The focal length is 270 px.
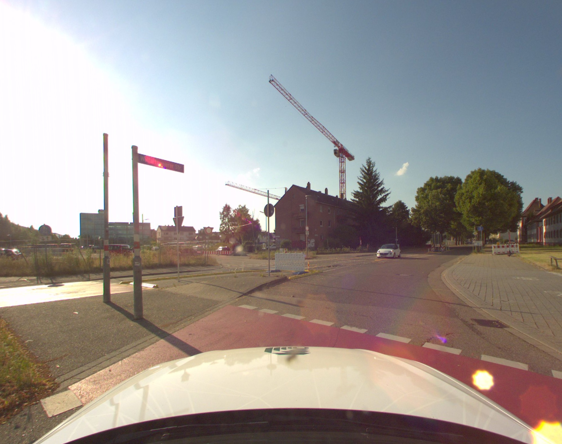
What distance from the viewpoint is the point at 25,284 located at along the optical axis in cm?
1178

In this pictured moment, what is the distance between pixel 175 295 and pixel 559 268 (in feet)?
59.3

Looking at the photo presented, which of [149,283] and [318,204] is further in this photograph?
[318,204]

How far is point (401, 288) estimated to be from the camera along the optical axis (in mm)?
8900

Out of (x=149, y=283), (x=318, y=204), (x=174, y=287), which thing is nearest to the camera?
(x=174, y=287)

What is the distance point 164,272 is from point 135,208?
432 inches

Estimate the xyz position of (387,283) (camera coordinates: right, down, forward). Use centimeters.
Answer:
(409, 230, 1012)

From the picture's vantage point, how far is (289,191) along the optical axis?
54591 mm

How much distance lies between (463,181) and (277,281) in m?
73.3

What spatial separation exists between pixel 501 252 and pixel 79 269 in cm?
3891

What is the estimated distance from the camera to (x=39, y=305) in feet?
22.2

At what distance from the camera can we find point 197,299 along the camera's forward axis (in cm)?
742

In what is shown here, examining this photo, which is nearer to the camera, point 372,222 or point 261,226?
point 372,222

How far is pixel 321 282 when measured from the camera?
1039 cm

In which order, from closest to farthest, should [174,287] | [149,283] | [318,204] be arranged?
[174,287]
[149,283]
[318,204]

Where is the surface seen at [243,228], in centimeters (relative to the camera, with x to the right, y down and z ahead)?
(-1034, 174, 7509)

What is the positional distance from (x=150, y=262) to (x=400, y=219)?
6693cm

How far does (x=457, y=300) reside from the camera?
7.03 metres

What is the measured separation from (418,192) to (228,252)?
53558 millimetres

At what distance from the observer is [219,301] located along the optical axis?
23.6 ft

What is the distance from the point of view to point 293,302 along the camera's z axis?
22.8ft

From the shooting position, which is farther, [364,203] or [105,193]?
[364,203]

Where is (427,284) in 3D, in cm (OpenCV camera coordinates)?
(539, 227, 977)
